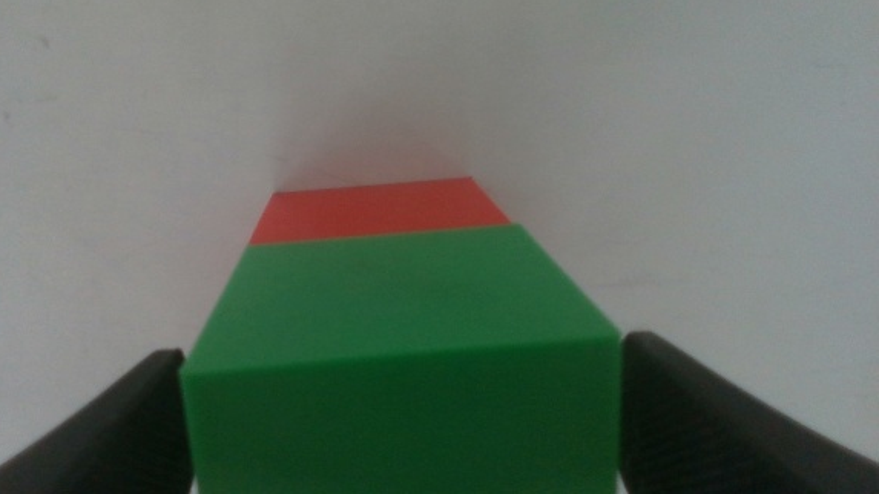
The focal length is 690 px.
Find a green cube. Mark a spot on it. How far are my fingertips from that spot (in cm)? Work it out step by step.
Where the fingertips would meet: pixel (410, 398), depth ≈ 11.9 cm
Green cube: pixel (404, 364), depth ≈ 8.7 cm
Ahead = object depth − fingertip depth = 8.7 − 11.9 = -3.2 cm
Right of the fingertips ≈ -0.2 cm
Down from the fingertips ≈ -1.3 cm
Distance = √(ahead² + right² + down²) = √((-3.2)² + (-0.2)² + (-1.3)²) = 3.5 cm
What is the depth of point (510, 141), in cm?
17.5
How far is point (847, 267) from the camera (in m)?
0.185
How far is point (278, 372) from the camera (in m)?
0.085
